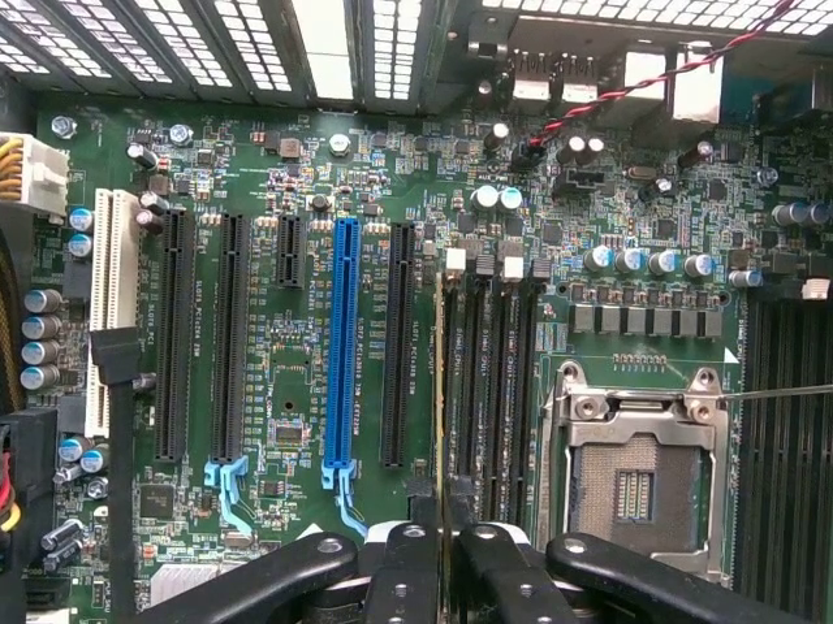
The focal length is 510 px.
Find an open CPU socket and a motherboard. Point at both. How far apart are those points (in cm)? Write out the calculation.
Open CPU socket: pixel (638, 486), depth ≈ 20.0 cm
Motherboard: pixel (259, 194), depth ≈ 19.2 cm
Offset across the image ≈ 18.5 cm
Depth offset = 20.0 − 19.2 = 0.8 cm
Total distance = √(offset across the image² + depth offset²) = √(18.5² + 0.8²) = 18.5 cm
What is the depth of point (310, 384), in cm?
19.4
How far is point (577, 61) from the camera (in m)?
0.182
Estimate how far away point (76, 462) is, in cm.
18.3
